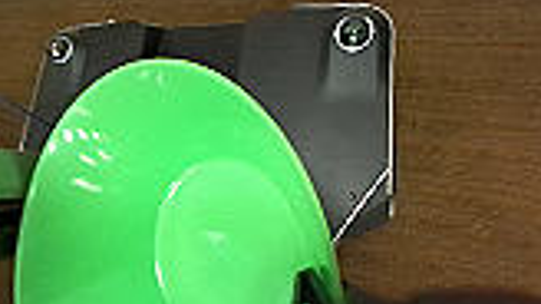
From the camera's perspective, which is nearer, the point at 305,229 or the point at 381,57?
the point at 305,229

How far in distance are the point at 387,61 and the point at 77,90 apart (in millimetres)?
535

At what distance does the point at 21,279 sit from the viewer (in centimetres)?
16.6

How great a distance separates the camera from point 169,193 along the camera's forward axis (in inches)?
7.12

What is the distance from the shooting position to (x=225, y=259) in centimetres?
16.5

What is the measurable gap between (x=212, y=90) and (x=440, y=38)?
21.00 inches

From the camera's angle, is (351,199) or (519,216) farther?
(519,216)

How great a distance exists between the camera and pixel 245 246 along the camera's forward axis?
161 millimetres

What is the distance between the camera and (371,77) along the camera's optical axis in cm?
42.0

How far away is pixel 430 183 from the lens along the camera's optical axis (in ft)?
1.72

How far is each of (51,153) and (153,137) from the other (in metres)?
0.06

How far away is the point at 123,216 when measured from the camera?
0.586 feet

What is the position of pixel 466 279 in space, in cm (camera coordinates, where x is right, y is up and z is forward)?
(37.3, -24.2, 56.2)

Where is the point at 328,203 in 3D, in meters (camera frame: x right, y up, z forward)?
(0.077, -0.068, 0.395)

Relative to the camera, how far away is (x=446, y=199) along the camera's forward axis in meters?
0.53

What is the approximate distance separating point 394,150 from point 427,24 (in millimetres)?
267

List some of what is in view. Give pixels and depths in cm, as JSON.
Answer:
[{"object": "light green bowl", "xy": [173, 190], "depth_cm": 18.0}]

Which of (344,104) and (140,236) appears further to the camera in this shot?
(344,104)
